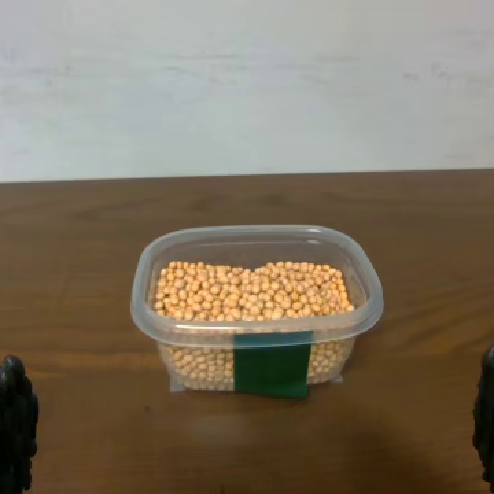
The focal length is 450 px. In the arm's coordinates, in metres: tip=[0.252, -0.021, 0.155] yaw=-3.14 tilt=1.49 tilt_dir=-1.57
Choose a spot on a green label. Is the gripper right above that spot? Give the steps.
Green label: pixel (271, 369)
Going straight down, the gripper lands: below the image
Error right in the image ≈ 0.013 m
Error up in the image ≈ 0.138 m
Image right, in the arm's axes = (cos(yaw), sin(yaw)) = (cos(-3.14), sin(-3.14)) = (-1.000, -0.002)
Image up, in the arm's axes = (-sin(yaw), cos(yaw)) = (0.002, -1.000)
Move = error right * image right + error up * image up = 0.013 * (-1.000, -0.002) + 0.138 * (0.002, -1.000) = (-0.013, -0.138) m
New position = tip + move = (0.252, -0.021) + (-0.013, -0.138) = (0.239, -0.159) m
Distance to move = sqrt((-0.013)^2 + (-0.138)^2) = 0.139 m
Lined up (within 0.02 m)? 0.139 >= 0.02, so no
